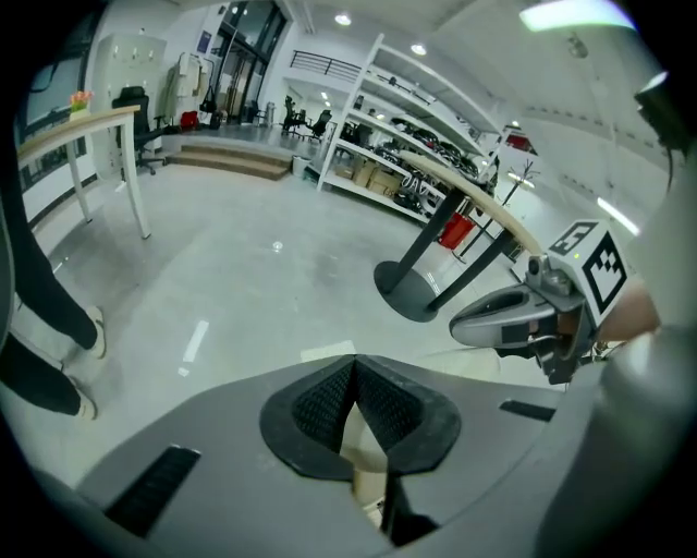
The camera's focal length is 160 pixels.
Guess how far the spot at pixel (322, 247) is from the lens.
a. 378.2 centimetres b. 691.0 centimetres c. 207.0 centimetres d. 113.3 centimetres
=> d.
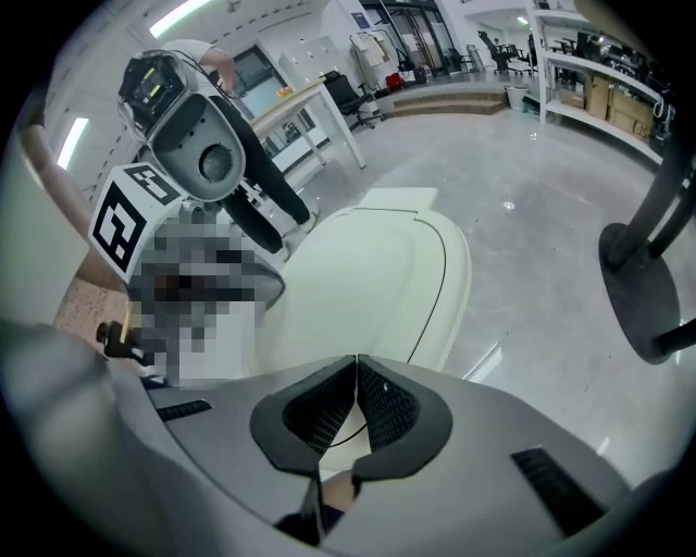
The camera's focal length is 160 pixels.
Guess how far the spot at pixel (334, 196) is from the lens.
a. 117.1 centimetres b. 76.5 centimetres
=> a.
